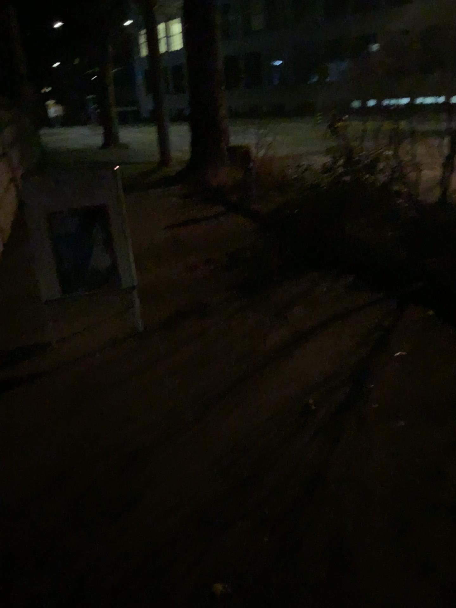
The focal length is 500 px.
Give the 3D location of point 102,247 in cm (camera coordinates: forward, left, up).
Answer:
(353, 88, 35)

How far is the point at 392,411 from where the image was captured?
97.4 inches

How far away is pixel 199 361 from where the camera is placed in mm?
3164

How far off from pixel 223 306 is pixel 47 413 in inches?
68.4

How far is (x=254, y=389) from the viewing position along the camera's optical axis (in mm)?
2781

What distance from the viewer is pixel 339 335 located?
337cm

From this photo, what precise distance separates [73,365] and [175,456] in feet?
4.13

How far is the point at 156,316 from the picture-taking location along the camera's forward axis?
3.97m

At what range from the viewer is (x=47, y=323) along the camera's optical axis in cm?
395

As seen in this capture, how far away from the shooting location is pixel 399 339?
3240 millimetres

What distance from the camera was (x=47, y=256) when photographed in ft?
11.2

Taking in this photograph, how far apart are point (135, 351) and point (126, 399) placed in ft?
2.06

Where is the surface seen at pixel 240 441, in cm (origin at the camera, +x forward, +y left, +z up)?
(234, -6, -67)

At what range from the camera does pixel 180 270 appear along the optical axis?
5.00 m

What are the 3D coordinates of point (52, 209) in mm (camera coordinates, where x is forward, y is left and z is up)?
(3424, 1190, 602)
